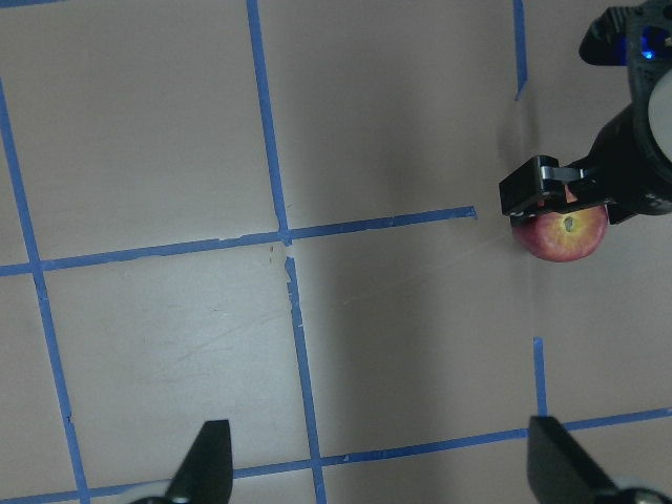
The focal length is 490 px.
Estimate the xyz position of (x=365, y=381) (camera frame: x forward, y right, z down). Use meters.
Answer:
(0.493, 0.027, 0.129)

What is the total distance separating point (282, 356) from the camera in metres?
0.486

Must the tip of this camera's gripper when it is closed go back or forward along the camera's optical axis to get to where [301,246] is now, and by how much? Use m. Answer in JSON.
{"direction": "forward", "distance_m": 0.311}

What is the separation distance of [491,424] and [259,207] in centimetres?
32.5

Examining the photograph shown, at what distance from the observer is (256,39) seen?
44.2 centimetres

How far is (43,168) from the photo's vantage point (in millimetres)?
450

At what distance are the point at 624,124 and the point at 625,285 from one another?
25.2 cm

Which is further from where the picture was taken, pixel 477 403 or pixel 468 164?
pixel 477 403

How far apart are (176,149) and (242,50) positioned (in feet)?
0.355

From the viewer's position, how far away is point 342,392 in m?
0.494

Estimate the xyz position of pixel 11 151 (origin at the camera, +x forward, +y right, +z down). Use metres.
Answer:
(0.447, -0.302, -0.094)

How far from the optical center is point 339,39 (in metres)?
0.445

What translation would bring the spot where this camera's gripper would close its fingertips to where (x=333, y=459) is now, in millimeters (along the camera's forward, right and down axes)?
(343, -18, 155)

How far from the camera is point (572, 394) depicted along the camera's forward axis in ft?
1.656

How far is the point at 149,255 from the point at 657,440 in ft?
1.837

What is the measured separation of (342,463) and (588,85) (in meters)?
0.445

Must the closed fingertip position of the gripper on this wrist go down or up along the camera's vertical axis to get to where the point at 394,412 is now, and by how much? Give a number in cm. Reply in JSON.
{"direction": "down", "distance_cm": 10.5}

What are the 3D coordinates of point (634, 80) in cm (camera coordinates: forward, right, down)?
(27.4, 16.7, -9.8)

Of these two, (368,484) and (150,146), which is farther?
(368,484)

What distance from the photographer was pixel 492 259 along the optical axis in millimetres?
481

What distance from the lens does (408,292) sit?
481mm

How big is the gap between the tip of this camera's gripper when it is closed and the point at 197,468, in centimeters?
6.3

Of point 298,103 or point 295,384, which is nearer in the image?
point 298,103

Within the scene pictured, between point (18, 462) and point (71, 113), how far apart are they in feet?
1.153

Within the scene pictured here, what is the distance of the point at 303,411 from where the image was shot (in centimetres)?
49.5
